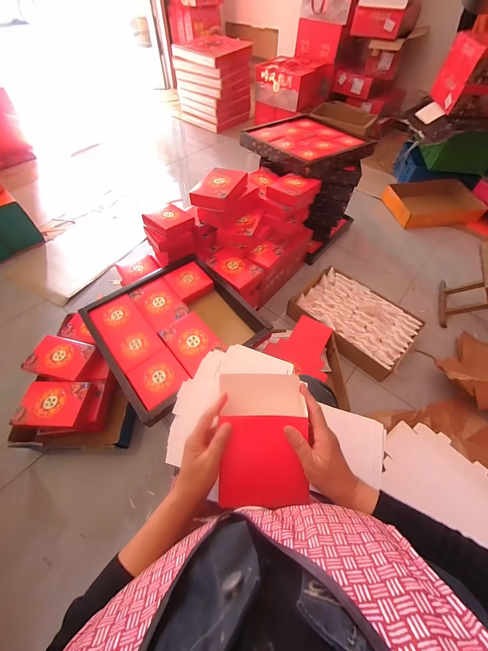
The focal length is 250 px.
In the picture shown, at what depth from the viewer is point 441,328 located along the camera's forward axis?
1123 millimetres

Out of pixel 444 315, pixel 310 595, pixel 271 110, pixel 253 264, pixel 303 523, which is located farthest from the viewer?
pixel 271 110

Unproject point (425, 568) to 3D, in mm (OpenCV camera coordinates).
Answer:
(133, 177, 182)

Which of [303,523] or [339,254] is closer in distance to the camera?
[303,523]

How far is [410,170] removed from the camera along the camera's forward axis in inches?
67.73

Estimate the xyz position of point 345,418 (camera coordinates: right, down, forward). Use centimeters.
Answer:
(18.3, 16.8, 44.9)

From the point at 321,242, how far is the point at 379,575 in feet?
4.261

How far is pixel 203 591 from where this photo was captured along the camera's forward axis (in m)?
0.193

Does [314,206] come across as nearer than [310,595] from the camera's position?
No

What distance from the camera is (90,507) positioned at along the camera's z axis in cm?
73.8

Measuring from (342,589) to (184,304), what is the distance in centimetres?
74.0

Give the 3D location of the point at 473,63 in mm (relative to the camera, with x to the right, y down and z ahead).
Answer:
(1160, -1321, 1255)

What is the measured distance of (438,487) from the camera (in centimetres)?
65.8

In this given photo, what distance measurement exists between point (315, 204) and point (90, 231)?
1346 millimetres

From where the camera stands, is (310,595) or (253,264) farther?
(253,264)

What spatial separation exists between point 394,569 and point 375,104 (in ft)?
9.693

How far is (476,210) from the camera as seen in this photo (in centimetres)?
153.1

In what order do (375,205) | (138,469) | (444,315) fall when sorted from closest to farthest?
(138,469)
(444,315)
(375,205)

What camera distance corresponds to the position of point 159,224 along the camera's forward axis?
846 millimetres

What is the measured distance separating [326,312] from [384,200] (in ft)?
3.922

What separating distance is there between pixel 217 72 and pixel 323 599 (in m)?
2.792

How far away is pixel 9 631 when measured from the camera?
594 millimetres

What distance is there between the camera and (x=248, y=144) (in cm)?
113.3
